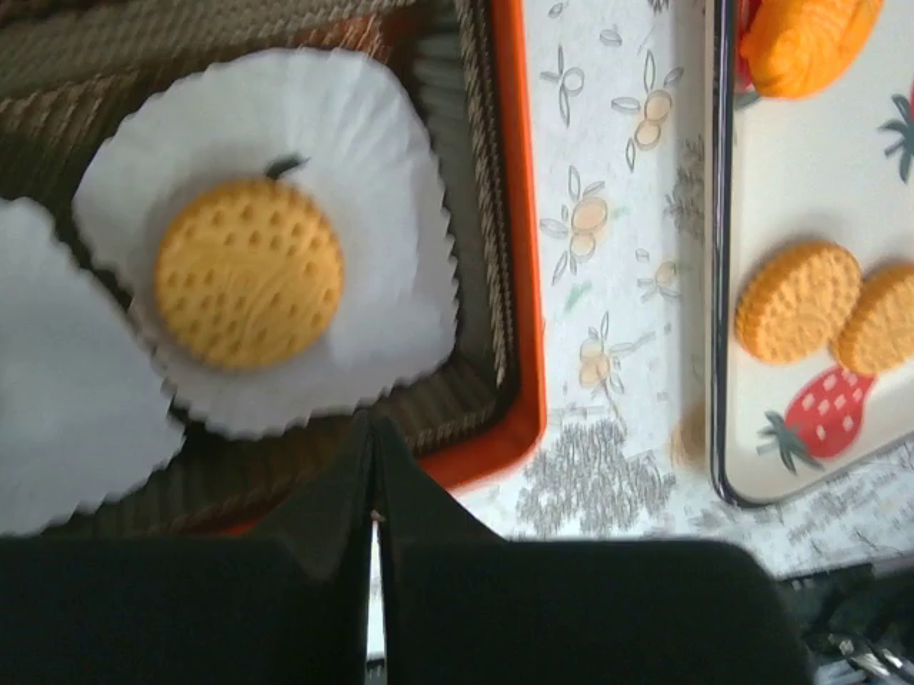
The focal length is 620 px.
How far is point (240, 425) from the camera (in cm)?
16.7
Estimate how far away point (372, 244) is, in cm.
16.6
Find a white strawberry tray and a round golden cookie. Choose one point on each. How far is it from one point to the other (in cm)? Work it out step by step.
White strawberry tray: at (847, 156), depth ≈ 21.2 cm
Round golden cookie: at (250, 270), depth ≈ 15.4 cm
Gap in the image plane ≈ 20.1 cm
Depth gap = 21.2 - 15.4 = 5.8 cm
Straight-line distance = √(gap in the image plane² + depth gap²) = √(20.1² + 5.8²) = 20.9 cm
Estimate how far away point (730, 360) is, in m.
0.242
